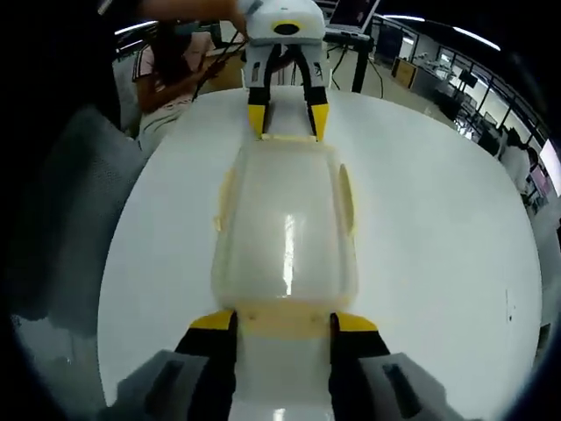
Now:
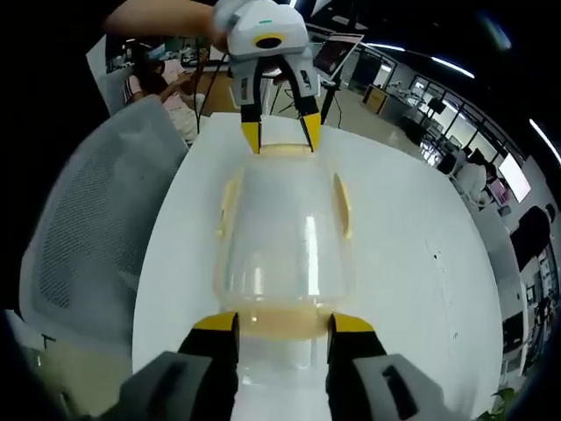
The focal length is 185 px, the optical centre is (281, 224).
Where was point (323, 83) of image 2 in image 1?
[351, 38]
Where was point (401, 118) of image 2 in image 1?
[434, 92]
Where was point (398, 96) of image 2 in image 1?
[426, 69]
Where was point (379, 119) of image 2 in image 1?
[412, 93]
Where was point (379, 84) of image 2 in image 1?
[405, 57]
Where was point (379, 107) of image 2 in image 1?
[410, 80]
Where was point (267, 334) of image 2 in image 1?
moved
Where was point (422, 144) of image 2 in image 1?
[457, 120]
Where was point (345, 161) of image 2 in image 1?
[411, 156]
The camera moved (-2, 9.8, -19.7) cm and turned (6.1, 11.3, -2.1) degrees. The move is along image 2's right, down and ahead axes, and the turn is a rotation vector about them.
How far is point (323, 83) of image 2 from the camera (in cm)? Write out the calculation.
Match in image 1: (351, 38)
Lens distortion: too large to triangulate
Depth ≈ 48.9 cm
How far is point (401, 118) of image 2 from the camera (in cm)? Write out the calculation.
Match in image 1: (434, 92)
Lens distortion: too large to triangulate
Depth ≈ 323.0 cm
